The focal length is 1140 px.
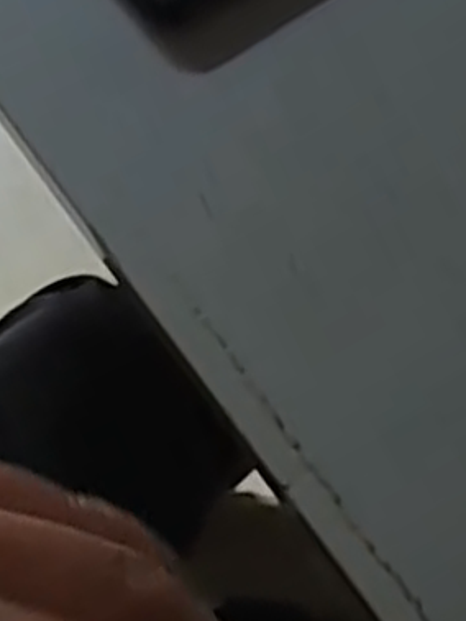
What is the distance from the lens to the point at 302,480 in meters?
0.33

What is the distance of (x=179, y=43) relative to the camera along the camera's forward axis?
380 mm

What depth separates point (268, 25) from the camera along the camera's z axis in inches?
15.17

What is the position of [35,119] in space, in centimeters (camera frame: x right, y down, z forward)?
(-6.5, -6.3, 37.4)

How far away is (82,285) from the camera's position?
50.5 cm

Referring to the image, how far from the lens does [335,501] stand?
32.4 centimetres

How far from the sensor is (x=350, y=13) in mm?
389

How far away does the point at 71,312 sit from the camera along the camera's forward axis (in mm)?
502

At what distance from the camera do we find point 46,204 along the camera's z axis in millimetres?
1119

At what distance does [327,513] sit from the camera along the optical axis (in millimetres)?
324
